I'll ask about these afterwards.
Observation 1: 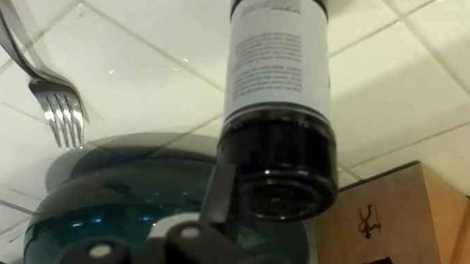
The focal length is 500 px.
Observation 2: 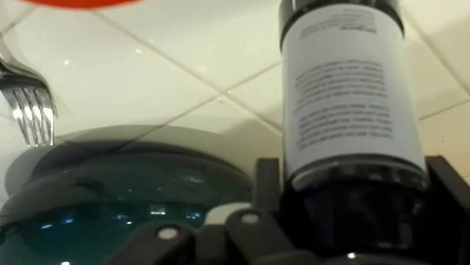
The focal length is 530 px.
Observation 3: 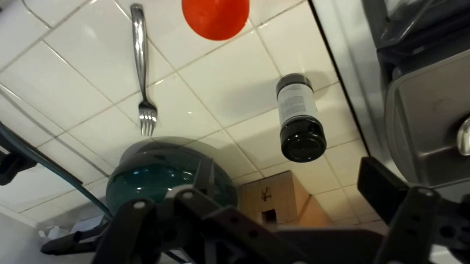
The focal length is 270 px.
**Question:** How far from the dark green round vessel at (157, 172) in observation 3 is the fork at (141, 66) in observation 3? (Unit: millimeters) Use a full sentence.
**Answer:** The fork at (141, 66) in observation 3 and the dark green round vessel at (157, 172) in observation 3 sit about 150 millimeters from each other.

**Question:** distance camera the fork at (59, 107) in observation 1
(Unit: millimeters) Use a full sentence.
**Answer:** Measured from the camera, the fork at (59, 107) in observation 1 is 314 millimeters away.

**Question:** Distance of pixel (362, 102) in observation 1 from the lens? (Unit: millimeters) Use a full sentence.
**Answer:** Pixel (362, 102) in observation 1 appears at a camera distance of 307 millimeters.

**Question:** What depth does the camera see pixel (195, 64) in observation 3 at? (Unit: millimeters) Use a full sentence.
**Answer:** Pixel (195, 64) in observation 3 lies at roughly 333 millimeters from the camera.

